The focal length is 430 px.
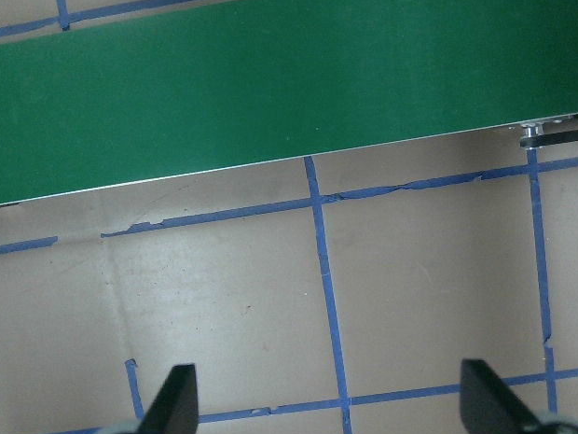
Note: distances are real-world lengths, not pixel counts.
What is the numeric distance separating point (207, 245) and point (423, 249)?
24.8 centimetres

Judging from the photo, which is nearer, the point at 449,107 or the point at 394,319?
the point at 449,107

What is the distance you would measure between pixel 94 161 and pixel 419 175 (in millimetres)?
338

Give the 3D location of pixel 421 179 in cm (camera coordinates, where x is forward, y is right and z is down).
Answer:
(47.8, 14.8, -4.2)

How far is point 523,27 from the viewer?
0.39 metres

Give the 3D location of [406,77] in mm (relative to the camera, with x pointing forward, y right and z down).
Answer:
(397, 109, -129)

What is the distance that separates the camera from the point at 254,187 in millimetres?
489

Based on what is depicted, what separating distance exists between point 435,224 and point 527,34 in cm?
20.7

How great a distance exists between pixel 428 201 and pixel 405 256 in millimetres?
67

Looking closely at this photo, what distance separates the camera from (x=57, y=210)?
504 millimetres

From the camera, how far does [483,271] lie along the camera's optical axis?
488mm

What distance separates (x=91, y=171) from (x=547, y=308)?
51.5 cm

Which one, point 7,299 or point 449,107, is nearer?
point 449,107

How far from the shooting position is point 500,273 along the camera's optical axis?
48.7 cm

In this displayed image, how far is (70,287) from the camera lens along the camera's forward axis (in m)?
0.52

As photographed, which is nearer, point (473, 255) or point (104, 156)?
point (104, 156)

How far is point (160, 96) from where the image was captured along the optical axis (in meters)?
0.41

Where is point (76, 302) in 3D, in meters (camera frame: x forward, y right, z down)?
(0.518, -0.253, 0.102)

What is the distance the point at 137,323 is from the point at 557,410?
1.668ft

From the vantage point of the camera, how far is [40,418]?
1.774ft

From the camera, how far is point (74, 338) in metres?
0.52
